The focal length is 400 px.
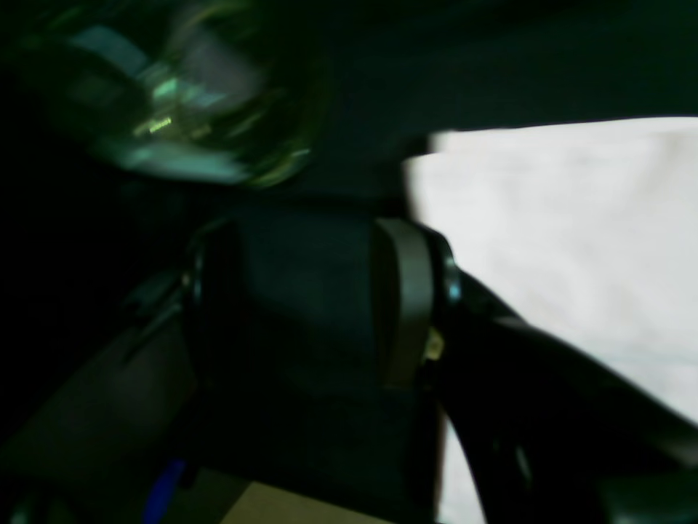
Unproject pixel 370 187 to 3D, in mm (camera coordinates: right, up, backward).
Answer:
(11, 39, -209)

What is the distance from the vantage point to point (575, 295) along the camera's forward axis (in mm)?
189

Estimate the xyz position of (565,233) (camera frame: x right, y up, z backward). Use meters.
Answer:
(0.096, 0.013, -0.186)

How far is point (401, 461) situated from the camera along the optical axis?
223 mm

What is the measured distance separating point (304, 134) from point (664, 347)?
0.197 meters

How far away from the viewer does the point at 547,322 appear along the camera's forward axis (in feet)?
0.635

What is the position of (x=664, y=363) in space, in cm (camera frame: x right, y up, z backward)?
(13.8, -4.5, -18.4)

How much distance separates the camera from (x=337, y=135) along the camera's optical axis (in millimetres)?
211

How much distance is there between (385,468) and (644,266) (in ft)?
0.536

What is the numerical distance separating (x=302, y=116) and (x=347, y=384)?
0.500ft

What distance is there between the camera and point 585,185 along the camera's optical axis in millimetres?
182

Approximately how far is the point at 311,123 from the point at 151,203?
11.6 centimetres

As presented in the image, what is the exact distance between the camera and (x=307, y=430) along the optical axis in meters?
0.238

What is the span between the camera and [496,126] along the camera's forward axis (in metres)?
0.190

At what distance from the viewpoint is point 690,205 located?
0.173m

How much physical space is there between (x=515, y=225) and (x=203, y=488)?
0.262m

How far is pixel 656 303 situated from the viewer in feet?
0.593

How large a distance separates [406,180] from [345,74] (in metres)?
0.064
